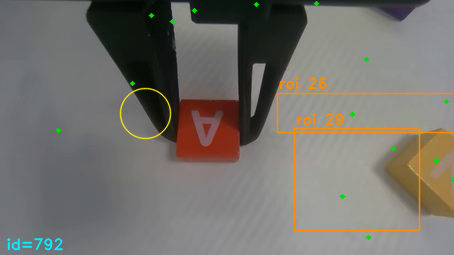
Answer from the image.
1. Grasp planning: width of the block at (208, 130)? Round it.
3 centimeters
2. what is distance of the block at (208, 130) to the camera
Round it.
11 centimeters
